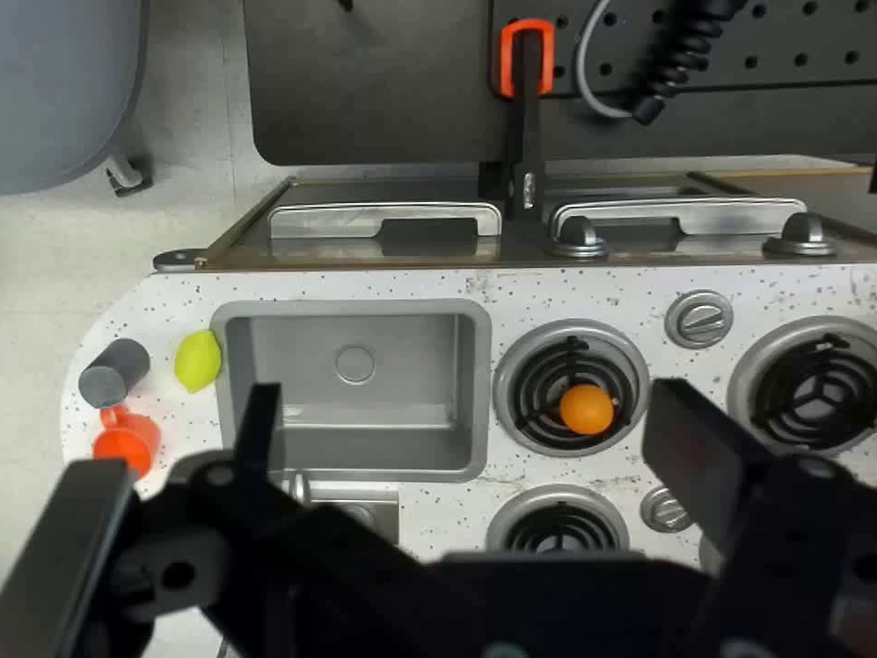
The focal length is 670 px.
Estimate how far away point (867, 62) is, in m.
0.36
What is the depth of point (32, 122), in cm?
63.6
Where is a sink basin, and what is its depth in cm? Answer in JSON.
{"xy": [479, 392], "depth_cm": 60.9}
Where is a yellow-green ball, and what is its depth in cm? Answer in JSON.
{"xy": [198, 361], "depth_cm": 58.1}
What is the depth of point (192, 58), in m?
1.06
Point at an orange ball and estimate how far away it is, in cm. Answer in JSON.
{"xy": [586, 409], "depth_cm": 58.5}
